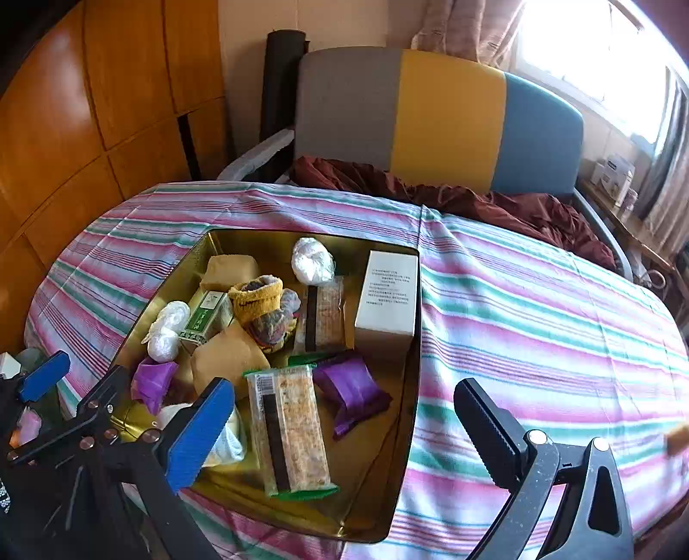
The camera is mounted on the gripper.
The range from the camera to the yellow sock at (x=259, y=300) is 0.229 metres.
Of the striped cloth at (x=538, y=323) and pixel (x=392, y=483), the one with the larger depth is the striped cloth at (x=538, y=323).
Going straight from the long wrapped snack bar at (x=291, y=427) to the striped cloth at (x=538, y=323) covers 0.328 metres.
